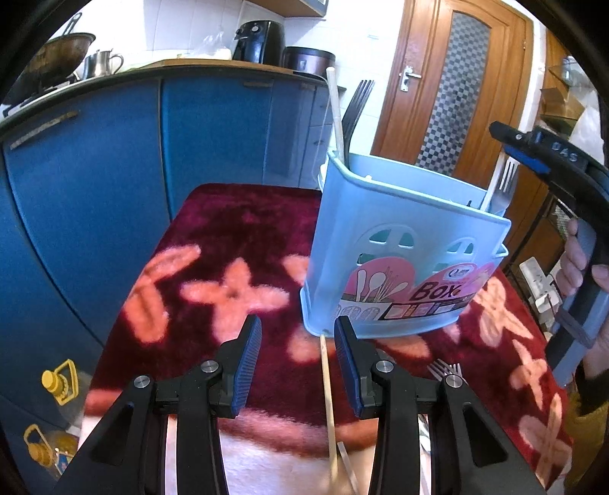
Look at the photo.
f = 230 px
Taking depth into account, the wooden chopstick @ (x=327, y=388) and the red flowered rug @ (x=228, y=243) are 19 centimeters apart.
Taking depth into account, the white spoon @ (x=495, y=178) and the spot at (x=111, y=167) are 63 centimeters apart.
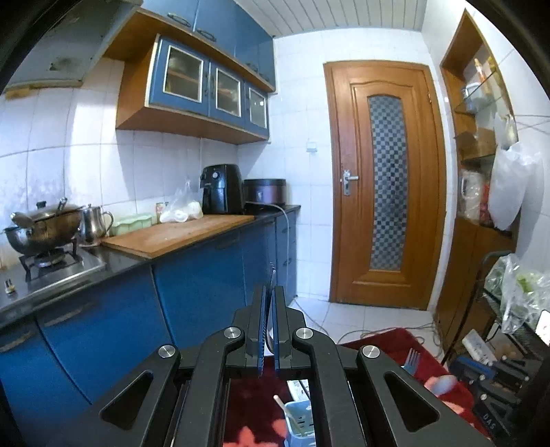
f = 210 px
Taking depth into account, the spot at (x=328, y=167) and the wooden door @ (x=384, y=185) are 43 centimeters apart.
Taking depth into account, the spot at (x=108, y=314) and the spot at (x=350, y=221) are 147 centimeters apart.
